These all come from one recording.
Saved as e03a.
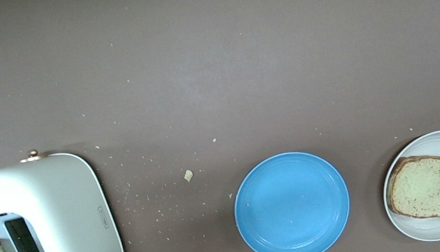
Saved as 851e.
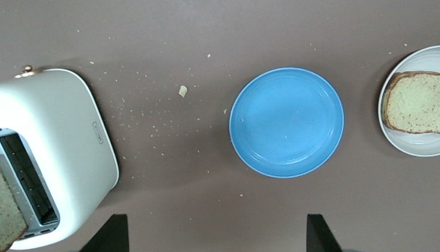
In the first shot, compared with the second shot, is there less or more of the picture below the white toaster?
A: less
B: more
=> A
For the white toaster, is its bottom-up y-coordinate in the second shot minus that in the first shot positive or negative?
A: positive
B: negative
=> A
